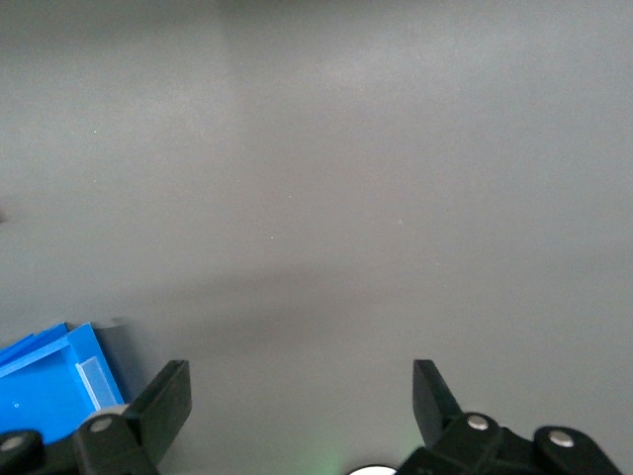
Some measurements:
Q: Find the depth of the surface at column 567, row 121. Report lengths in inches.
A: 20.4
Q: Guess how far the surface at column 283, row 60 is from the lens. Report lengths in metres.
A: 0.513
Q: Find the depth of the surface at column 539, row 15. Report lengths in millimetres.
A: 490
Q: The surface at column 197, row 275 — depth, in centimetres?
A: 59.1
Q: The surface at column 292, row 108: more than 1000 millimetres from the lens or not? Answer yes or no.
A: No
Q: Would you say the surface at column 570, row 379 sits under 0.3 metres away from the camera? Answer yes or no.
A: No
